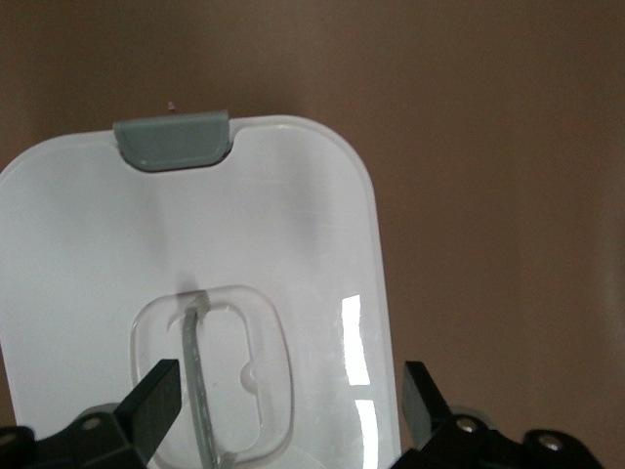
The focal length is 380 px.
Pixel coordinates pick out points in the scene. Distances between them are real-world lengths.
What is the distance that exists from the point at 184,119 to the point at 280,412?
0.636 feet

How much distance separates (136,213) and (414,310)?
30.8cm

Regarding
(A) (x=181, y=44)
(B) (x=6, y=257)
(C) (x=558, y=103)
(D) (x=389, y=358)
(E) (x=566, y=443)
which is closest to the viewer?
(E) (x=566, y=443)

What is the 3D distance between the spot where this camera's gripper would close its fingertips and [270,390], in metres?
0.093

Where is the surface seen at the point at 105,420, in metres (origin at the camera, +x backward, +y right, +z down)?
(-0.107, -0.060, 0.052)

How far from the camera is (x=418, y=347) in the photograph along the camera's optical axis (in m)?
0.424

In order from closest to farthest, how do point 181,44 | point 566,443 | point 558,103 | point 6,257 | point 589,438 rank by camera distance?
point 566,443
point 6,257
point 181,44
point 558,103
point 589,438

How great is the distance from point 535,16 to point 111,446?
52.5 centimetres

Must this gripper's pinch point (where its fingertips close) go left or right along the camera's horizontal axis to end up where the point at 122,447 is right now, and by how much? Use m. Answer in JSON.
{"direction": "left", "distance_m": 0.035}

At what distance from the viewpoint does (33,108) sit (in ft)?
1.133

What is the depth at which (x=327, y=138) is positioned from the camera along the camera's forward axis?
0.236 m

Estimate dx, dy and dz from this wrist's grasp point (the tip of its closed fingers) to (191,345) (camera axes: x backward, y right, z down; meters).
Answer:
(-0.059, -0.063, 0.001)

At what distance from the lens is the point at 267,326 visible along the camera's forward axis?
242mm

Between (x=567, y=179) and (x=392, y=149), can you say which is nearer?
(x=392, y=149)

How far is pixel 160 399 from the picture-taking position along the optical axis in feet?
0.436

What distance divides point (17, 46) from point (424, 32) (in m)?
0.390

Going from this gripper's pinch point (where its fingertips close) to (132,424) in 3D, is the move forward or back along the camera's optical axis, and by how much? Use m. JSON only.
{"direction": "back", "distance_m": 0.049}

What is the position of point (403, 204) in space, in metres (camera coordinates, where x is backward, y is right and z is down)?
(-0.408, 0.095, -0.037)

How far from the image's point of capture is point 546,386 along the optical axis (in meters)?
0.455

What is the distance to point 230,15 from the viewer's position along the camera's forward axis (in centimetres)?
36.5

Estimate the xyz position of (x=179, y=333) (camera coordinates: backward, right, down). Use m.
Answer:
(-0.234, -0.084, 0.059)

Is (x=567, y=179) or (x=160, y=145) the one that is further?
(x=567, y=179)

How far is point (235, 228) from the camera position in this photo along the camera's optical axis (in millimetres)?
231

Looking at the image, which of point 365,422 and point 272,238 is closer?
point 272,238

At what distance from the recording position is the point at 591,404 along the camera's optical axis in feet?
1.530

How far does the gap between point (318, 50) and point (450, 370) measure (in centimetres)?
37.8

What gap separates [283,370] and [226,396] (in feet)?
0.131
